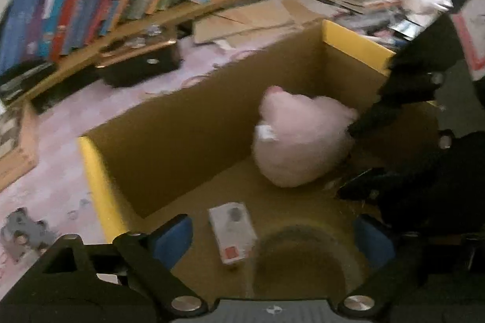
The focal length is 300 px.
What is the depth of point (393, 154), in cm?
26.0
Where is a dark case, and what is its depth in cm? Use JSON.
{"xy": [138, 64], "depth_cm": 39.2}
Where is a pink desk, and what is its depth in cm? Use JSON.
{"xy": [59, 138], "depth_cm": 35.0}
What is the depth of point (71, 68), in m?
0.419
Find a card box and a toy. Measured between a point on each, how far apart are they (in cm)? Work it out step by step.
Card box: pixel (232, 233), depth ≈ 22.9 cm
Toy: pixel (303, 138), depth ≈ 22.3 cm
Difference in the image plane ≈ 9.4 cm
Depth difference = 22.9 − 22.3 = 0.6 cm
Distance = √(difference in the image plane² + depth difference²) = √(9.4² + 0.6²) = 9.4 cm
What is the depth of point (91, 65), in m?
0.443
